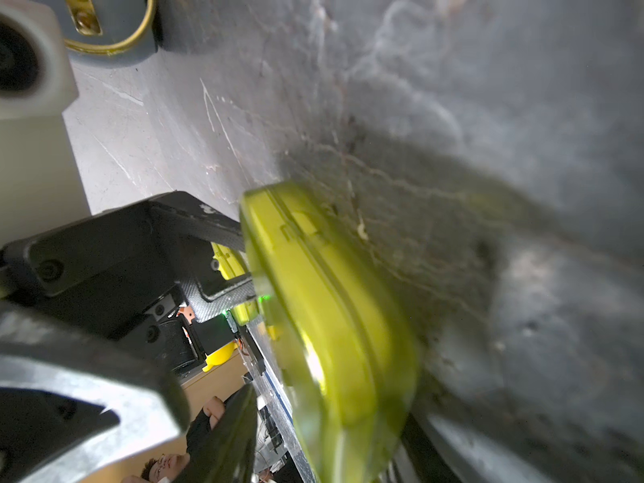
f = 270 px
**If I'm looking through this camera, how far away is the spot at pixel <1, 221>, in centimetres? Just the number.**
9.6

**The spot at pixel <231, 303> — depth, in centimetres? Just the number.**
15.6

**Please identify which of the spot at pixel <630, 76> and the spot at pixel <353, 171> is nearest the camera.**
spot at pixel <630, 76>

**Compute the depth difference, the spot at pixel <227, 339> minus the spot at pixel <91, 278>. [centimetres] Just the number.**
34.6

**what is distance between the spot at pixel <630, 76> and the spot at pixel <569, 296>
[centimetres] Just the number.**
2.6

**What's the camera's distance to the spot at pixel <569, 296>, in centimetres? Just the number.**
3.8

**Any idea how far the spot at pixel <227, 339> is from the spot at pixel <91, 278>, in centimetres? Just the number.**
38.0

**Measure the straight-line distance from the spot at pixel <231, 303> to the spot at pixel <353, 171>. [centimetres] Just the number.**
11.9

